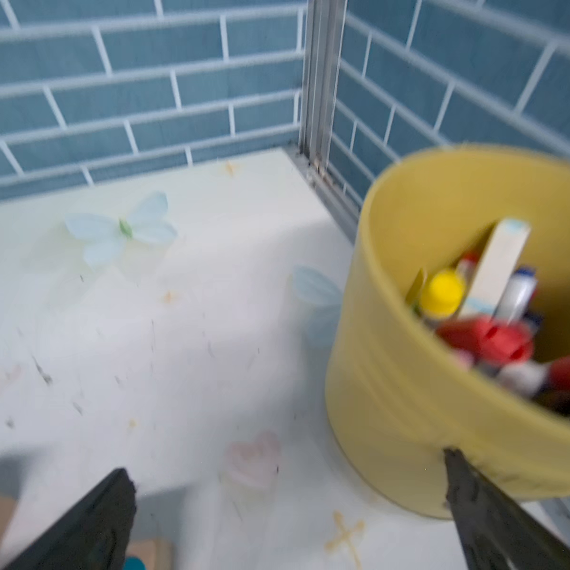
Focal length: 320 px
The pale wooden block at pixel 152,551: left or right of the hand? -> The pale wooden block at pixel 152,551? left.
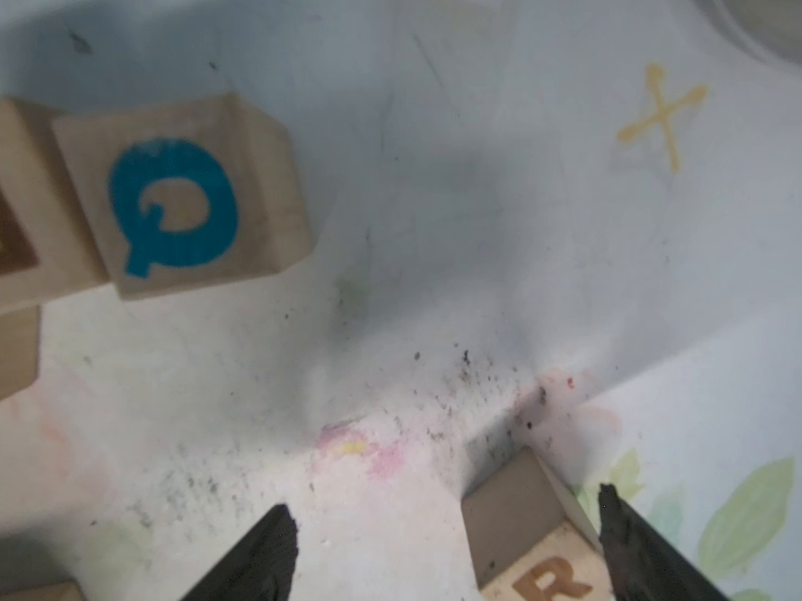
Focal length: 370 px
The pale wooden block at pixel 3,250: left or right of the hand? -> The pale wooden block at pixel 3,250? left.
